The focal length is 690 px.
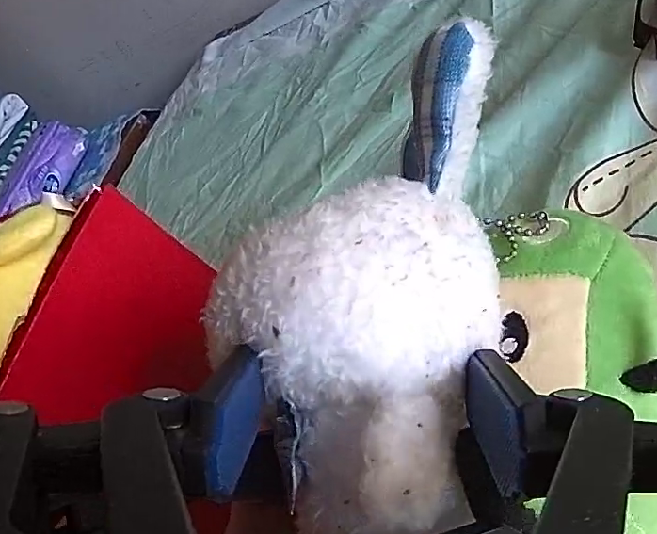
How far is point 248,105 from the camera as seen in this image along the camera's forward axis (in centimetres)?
56.2

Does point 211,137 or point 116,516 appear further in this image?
point 211,137

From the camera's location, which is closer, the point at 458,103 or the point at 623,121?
the point at 458,103

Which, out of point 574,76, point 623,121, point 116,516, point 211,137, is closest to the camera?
point 116,516

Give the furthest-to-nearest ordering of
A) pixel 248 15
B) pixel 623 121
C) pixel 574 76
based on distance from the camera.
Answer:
pixel 248 15 > pixel 574 76 > pixel 623 121

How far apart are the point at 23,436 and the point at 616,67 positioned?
307 millimetres

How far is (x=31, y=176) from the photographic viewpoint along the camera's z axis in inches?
31.45

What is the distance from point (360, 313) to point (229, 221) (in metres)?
0.357

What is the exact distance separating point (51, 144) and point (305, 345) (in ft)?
2.557

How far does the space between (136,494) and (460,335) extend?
0.077 metres

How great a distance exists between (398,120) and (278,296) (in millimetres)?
295

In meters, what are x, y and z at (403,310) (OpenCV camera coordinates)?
(0.014, 0.008, 0.129)

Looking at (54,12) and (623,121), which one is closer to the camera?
(623,121)

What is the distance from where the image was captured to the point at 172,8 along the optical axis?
74.6cm

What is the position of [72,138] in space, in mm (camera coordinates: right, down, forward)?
(-320, -153, 826)

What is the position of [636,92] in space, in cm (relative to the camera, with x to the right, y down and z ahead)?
(13.9, -7.7, 28.8)

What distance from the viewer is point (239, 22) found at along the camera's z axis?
0.725 metres

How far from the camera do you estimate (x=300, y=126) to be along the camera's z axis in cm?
47.5

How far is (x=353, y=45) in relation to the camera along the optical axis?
1.601 feet

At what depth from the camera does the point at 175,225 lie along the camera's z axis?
1.733ft

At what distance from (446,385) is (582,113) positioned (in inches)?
8.72

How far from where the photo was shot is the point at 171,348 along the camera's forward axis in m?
0.305

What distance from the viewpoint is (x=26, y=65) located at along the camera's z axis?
98.1 centimetres
